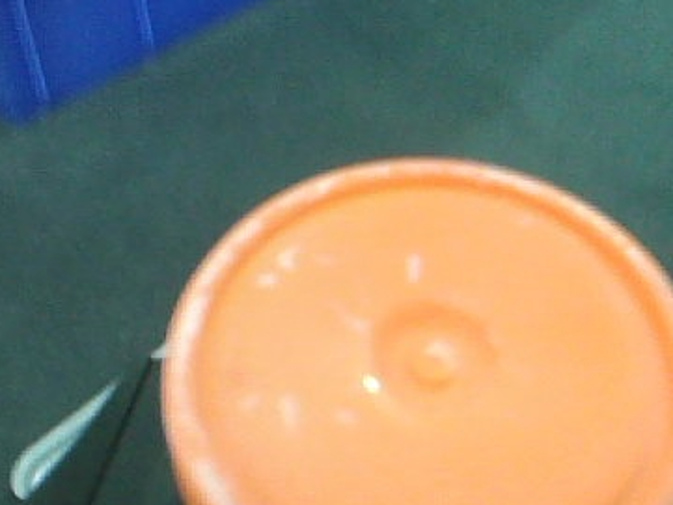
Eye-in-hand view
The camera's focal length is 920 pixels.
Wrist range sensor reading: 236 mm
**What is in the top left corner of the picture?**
It is part of a blue, ribbed object, possibly a plastic bin.

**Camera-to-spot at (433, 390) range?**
Roughly 82 millimeters.

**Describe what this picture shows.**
A blurry close-up shows a round orange plastic lid or container base over a dark green surface, with part of a blue object at the top left and a thin pale object at the lower left.

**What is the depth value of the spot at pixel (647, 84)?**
Roughly 638 millimeters.

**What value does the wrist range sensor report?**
The wrist range sensor reports 236 mm.

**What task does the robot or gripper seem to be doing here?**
It seems to be approaching or handling a round plastic object, though the exact task isn't clear.

